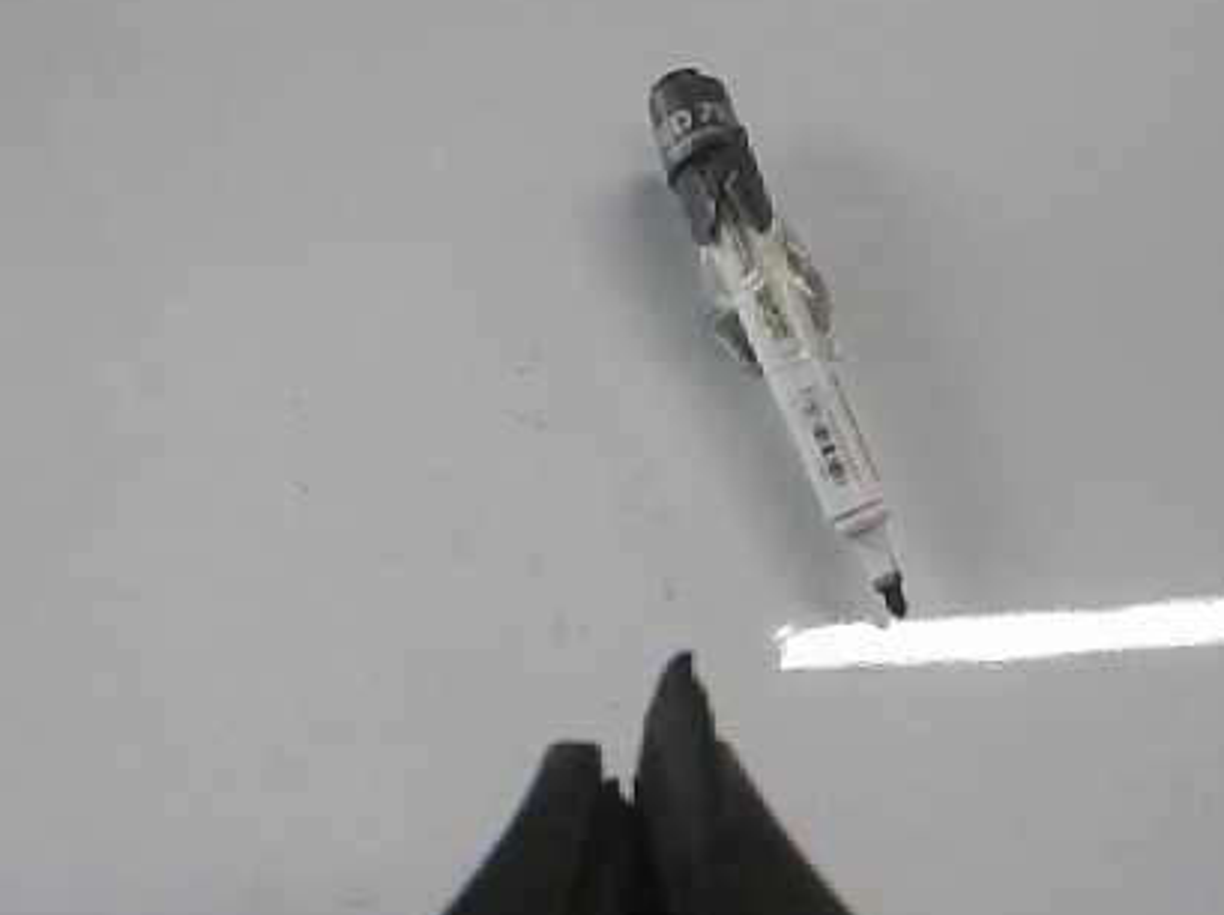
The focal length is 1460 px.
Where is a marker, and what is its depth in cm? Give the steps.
Position in the image: (773, 321)
Opposite edges: (689, 70), (844, 535)
Size in the image = √((844 − 689)² + (535 − 70)²) = 490 px
Actual size ≈ 11.4 cm
Distance = focal length × actual size ÷ size in the image = 1460 × 11.4 ÷ 490 = 34.0 cm
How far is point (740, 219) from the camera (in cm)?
33.8
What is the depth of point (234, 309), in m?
0.366
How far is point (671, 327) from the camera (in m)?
0.363
